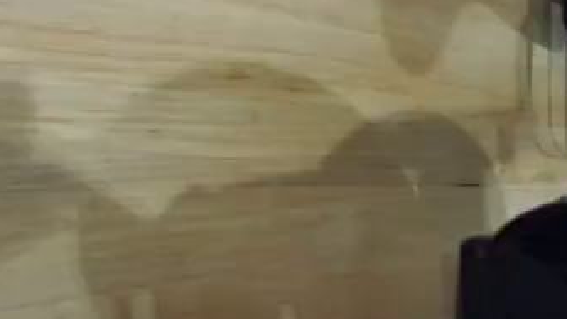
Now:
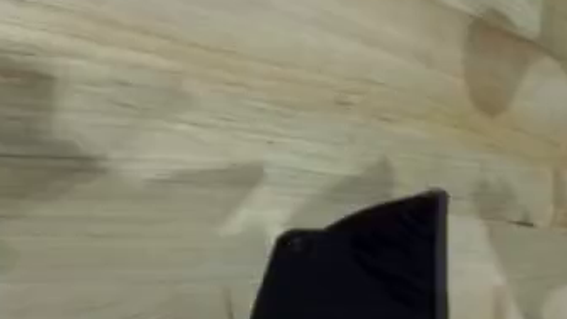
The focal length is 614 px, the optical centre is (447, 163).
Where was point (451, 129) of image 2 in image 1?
[373, 92]
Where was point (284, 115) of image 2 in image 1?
[167, 98]
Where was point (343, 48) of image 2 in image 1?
[231, 14]
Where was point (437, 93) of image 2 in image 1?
[353, 54]
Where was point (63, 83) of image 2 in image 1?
out of view
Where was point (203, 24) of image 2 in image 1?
[48, 3]
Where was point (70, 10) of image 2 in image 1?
out of view
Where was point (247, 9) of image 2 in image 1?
out of view
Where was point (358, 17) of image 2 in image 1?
out of view
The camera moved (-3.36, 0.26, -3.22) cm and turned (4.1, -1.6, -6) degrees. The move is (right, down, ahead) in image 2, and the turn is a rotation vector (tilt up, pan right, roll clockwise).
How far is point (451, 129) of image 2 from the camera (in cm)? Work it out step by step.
Same point in image 1: (373, 92)
Lens distortion: small
Corrected for the turn = (373, 92) rotated by (-4.1, 1.6, 6) degrees = (396, 130)
Shift in x = 396 - 451 = -55 px
Pixels from centre = 396 - 447 = -51 px
Depth = (focal length * move right - pixels from centre * move ahead) / shift = (614 * (-3.36) - (-51) * (-3.22)) / (-55) = (-2063.04 - 164.22) / (-55) = -2227.26 / (-55) = 40.5 cm
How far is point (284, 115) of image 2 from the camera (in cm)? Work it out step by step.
Same point in image 1: (167, 98)
Lens distortion: small
Corrected for the turn = (167, 98) rotated by (-4.1, 1.6, 6) degrees = (195, 115)
Shift in x = 195 - 284 = -89 px
Pixels from centre = 195 - 447 = -252 px
Depth = (focal length * move right - pixels from centre * move ahead) / shift = (614 * (-3.36) - (-252) * (-3.22)) / (-89) = (-2063.04 - 811.44) / (-89) = -2874.48 / (-89) = 32.3 cm
